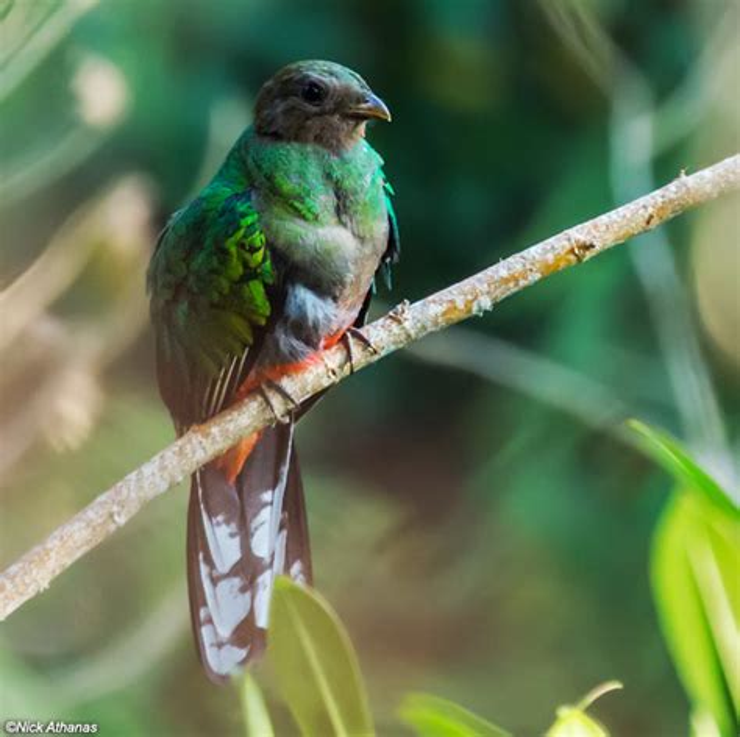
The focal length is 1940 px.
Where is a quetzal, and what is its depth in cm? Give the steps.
Location: (266, 328)
Edge pixels: (209, 675), (313, 61)
Apparent size = √((313 − 209)² + (675 − 61)²) = 623 px
True size ≈ 33.0 cm
Depth = focal length × true size ÷ apparent size = 1940 × 33.0 ÷ 623 = 102.8 cm
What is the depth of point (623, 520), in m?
1.266
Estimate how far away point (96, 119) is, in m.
1.161
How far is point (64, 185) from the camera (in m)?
1.158
